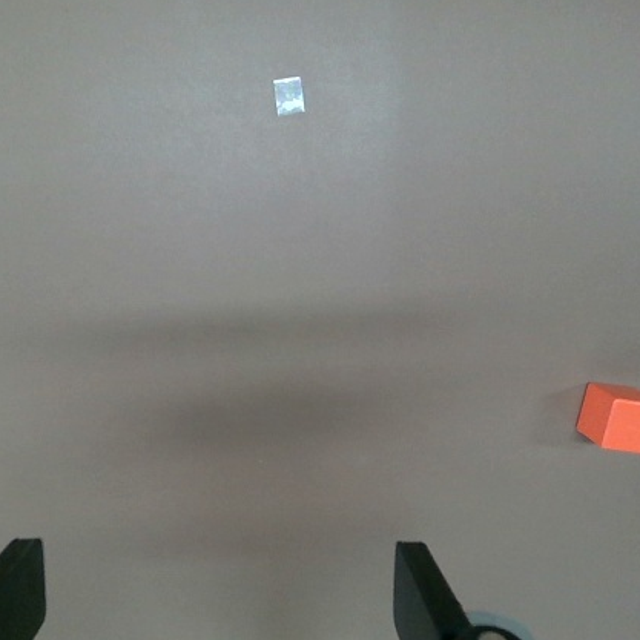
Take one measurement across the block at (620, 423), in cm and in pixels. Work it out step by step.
Physical size ≈ 6.0 cm
Edges: (614, 449), (629, 388)
Size in the image = √((629 - 614)² + (449 - 388)²) = 63 px
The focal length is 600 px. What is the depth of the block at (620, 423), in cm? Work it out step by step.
Depth = focal length × physical size / size in the image = 600 × 6.0 / 63 = 57.1 cm
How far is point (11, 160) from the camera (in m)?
0.53
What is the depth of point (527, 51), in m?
0.51
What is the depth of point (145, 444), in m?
0.59
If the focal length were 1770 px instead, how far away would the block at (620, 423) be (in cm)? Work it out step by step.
Depth = focal length × physical size / size in the image = 1770 × 6.0 / 63 = 168.6 cm
